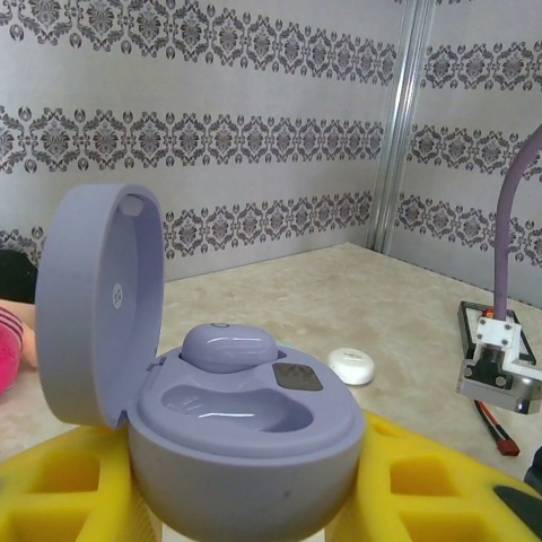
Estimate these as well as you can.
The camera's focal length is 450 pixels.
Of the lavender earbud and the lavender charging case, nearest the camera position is the lavender charging case.
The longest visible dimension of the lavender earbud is 2.0 centimetres.
